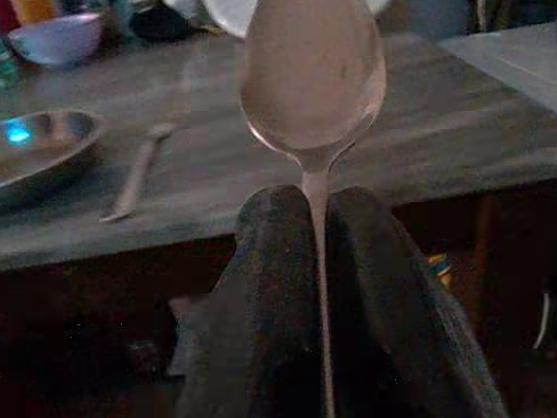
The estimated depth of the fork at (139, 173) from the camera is 37.6 cm.
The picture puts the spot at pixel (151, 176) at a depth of 36.7 cm.
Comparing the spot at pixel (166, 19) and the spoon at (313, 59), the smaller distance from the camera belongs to the spoon at (313, 59).
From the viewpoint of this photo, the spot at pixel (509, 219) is 31.2 cm away.
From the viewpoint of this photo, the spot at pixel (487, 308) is 37.7 cm away.
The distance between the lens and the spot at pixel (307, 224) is 8.2 cm.
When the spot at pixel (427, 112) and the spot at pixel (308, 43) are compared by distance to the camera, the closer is the spot at pixel (308, 43).
